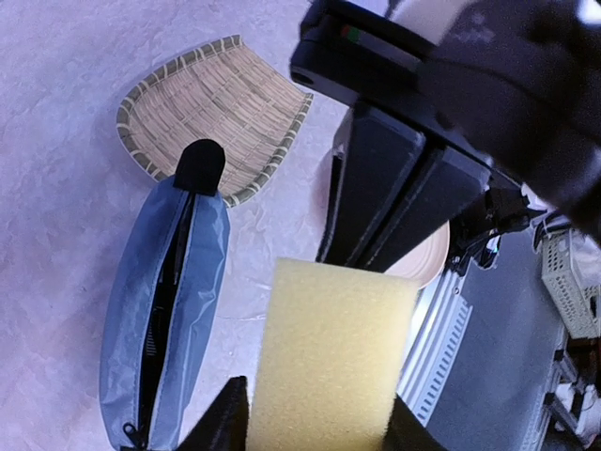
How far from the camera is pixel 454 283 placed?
46.2 centimetres

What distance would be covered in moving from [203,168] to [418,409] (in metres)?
0.389

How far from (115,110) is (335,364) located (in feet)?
1.142

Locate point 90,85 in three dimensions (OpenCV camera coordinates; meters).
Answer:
(-0.233, -0.155, 0.293)

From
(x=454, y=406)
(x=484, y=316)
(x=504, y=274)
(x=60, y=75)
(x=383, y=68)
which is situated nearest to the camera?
(x=383, y=68)

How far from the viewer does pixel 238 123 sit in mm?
354

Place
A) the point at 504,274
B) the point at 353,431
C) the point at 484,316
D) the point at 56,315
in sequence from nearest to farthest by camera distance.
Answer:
the point at 353,431 < the point at 56,315 < the point at 484,316 < the point at 504,274

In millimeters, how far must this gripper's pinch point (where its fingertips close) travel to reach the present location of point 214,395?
228

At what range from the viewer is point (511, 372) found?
484mm

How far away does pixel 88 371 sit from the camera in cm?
23.1

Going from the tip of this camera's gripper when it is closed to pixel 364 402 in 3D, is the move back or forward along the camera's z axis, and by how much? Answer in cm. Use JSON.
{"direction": "back", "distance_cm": 3.2}

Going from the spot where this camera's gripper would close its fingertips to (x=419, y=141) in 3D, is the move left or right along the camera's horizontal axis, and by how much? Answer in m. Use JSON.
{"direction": "right", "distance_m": 0.032}

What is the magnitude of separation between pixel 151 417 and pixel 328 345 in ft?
0.579

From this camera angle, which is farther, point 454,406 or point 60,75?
point 454,406

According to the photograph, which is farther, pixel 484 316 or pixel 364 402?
pixel 484 316

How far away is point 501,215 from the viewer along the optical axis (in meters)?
0.411

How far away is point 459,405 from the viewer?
16.04 inches

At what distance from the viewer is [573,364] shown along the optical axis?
588 millimetres

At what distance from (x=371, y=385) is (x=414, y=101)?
0.245ft

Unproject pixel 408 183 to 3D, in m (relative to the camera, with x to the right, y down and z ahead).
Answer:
(0.032, -0.013, 0.097)

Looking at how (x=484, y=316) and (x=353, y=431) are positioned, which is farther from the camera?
(x=484, y=316)

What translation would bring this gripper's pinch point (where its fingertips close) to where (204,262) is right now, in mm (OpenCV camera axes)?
(-67, -26, 124)

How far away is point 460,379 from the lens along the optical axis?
420 millimetres

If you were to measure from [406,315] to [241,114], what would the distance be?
0.338 meters

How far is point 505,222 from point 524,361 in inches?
12.94

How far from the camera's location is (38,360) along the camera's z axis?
211 millimetres

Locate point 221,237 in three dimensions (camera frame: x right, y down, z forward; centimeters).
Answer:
(-5.6, 0.8, 22.6)
